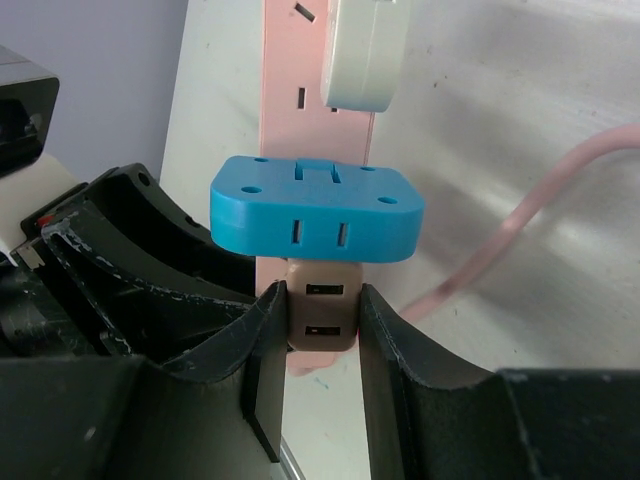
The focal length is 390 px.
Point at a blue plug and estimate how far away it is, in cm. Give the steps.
Location: (303, 209)
Edges: (211, 202), (422, 217)
Apparent size = sqrt((422 - 211)^2 + (217 - 202)^2) = 212 px
True size ≈ 6.2 cm
Distance = focal length * true size / apparent size = 390 * 6.2 / 212 = 11.4 cm
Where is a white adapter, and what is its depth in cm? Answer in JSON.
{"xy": [367, 30], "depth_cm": 10.7}
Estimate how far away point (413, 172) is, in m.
0.21
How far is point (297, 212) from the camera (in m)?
0.11
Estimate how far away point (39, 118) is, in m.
0.16
